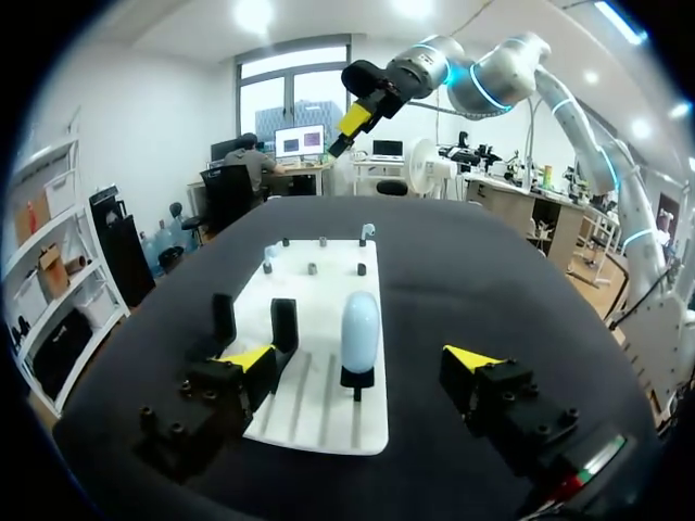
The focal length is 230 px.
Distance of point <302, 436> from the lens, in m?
about 0.107 m
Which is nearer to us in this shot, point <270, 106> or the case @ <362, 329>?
the case @ <362, 329>
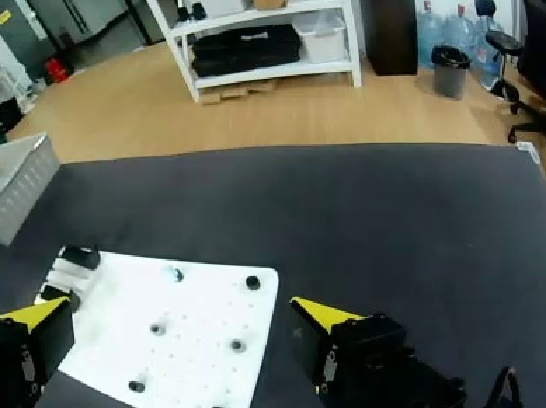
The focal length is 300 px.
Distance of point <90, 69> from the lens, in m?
about 3.287 m
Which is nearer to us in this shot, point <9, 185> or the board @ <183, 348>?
the board @ <183, 348>
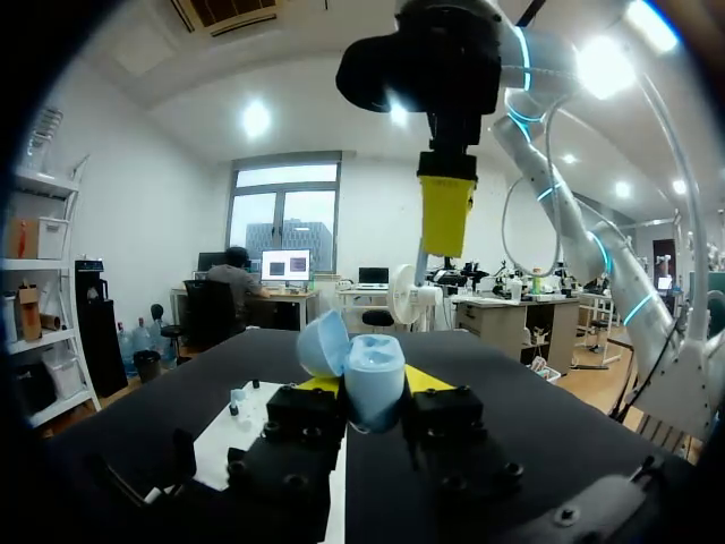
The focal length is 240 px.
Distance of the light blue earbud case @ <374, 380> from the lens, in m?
about 0.087 m
